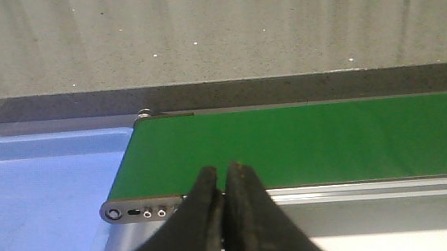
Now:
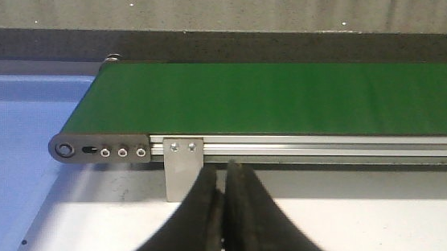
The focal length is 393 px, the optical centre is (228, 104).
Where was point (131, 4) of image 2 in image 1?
[155, 55]
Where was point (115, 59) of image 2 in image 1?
[146, 115]
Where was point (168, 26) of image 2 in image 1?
[190, 78]
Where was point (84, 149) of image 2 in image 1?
[129, 212]
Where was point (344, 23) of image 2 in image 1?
[351, 59]
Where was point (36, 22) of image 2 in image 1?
[74, 85]
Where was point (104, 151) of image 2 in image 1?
[146, 213]
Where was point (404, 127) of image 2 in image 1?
[408, 171]
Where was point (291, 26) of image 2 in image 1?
[302, 67]
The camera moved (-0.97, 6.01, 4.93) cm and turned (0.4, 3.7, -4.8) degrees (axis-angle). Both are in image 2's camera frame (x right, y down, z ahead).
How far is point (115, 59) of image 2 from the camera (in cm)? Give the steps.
In image 1: (146, 115)
Lens distortion: small
With the camera's turn undone = (146, 115) rotated by (-0.4, -3.7, 4.8) degrees = (118, 110)
Parallax in y = 110 − 59 = 51 px
Pixels from centre = 110 − 104 = 6 px
Depth = (focal length × move down − pixels from centre × move ahead) ÷ parallax = (393 × 6.01 − 6 × 4.93) ÷ 51 = (2361.93 − 29.58) ÷ 51 = 2332.35 ÷ 51 = 45.7 cm
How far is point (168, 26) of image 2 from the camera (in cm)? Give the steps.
In image 1: (190, 78)
Lens distortion: small
With the camera's turn undone = (190, 78) rotated by (-0.4, -3.7, 4.8) degrees = (166, 76)
Parallax in y = 76 − 26 = 50 px
Pixels from centre = 76 − 104 = -28 px
Depth = (focal length × move down − pixels from centre × move ahead) ÷ parallax = (393 × 6.01 − (-28) × 4.93) ÷ 50 = (2361.93 − (-138.04)) ÷ 50 = 2499.97 ÷ 50 = 50.0 cm
